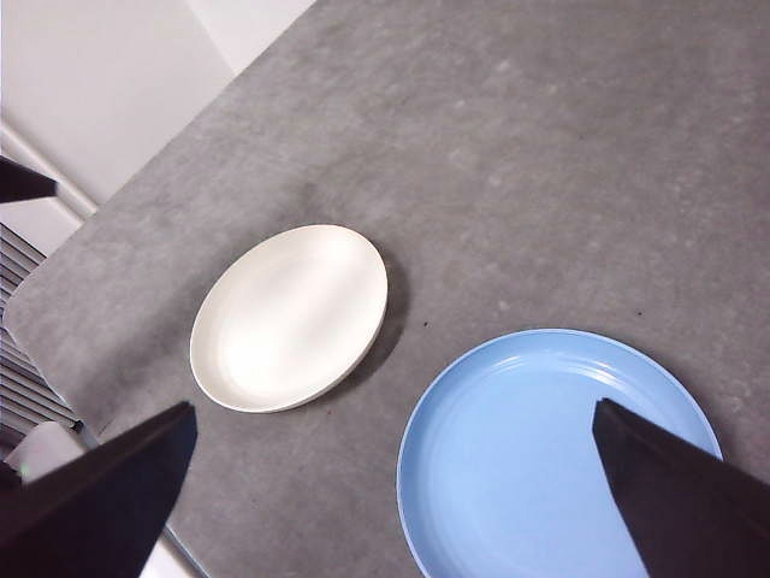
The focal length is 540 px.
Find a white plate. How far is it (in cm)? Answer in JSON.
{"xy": [289, 318], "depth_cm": 51.8}
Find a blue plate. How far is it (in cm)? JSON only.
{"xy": [549, 464], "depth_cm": 36.3}
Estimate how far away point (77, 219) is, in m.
1.331
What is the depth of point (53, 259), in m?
0.728
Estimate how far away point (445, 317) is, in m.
0.460
